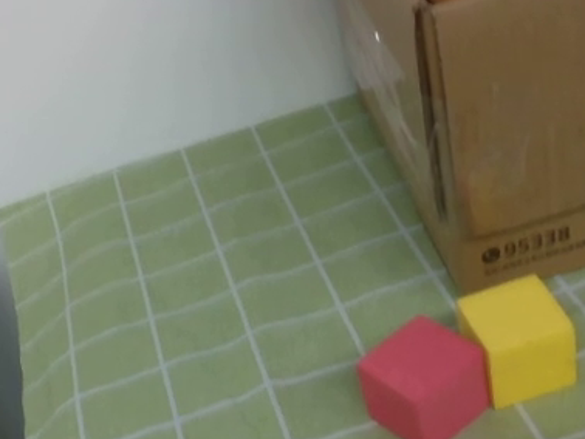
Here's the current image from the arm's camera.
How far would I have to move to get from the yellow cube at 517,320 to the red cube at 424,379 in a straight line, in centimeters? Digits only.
5.1
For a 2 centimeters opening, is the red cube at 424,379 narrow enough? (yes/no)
no
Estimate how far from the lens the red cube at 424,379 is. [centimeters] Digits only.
41.1
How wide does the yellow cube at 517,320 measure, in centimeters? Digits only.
3.8
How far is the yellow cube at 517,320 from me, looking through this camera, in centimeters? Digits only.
41.7
